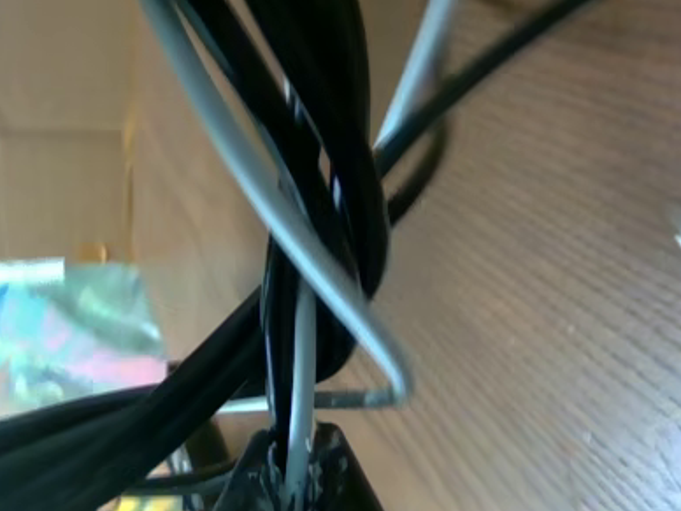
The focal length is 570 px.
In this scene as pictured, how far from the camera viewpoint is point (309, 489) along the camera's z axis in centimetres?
7.0

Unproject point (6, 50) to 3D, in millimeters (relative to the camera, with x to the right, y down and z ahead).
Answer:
(-416, -257, 677)

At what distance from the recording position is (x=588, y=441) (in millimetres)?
151

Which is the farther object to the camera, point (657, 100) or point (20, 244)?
point (20, 244)

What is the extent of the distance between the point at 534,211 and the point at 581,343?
0.037 meters

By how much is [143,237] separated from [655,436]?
72.1cm

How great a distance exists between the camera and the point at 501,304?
0.575ft

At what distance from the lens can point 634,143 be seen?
0.135 meters

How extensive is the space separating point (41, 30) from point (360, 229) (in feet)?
2.480

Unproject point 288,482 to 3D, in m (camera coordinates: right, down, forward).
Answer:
(-0.007, 0.030, 0.073)

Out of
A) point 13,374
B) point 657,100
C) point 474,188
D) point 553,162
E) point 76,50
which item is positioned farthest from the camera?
point 13,374

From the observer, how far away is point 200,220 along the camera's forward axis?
47.9 cm

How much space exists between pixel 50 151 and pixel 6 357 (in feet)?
1.170

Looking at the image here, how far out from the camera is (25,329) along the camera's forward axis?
86.1cm

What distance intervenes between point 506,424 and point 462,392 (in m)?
0.020

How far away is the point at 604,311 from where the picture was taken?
0.144 m

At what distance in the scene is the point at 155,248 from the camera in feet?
2.256

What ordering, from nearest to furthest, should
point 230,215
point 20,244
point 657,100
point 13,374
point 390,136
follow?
point 657,100 < point 390,136 < point 230,215 < point 20,244 < point 13,374

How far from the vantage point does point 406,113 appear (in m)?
0.207

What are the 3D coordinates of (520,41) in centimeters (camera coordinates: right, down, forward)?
(4.8, -5.7, 16.0)

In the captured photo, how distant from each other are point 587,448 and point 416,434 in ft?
0.253

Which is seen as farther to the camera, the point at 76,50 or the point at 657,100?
the point at 76,50

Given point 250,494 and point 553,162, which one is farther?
point 553,162
